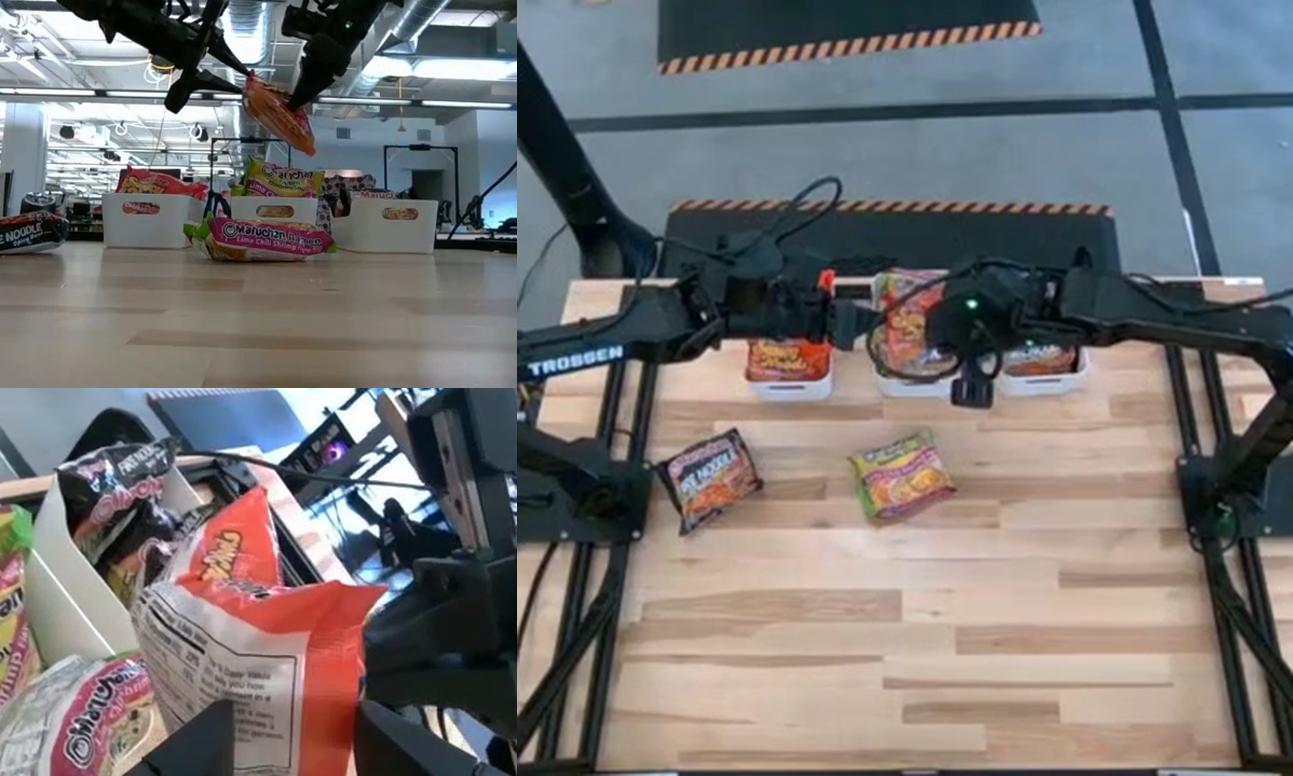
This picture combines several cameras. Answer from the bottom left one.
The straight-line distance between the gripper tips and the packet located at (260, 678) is 1.4 cm.
